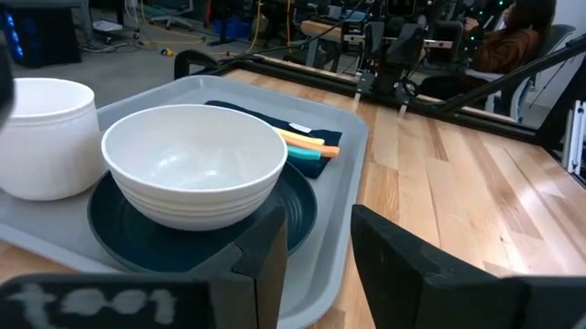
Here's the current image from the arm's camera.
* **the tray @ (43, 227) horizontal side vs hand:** left
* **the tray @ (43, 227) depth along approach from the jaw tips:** 11.6 cm
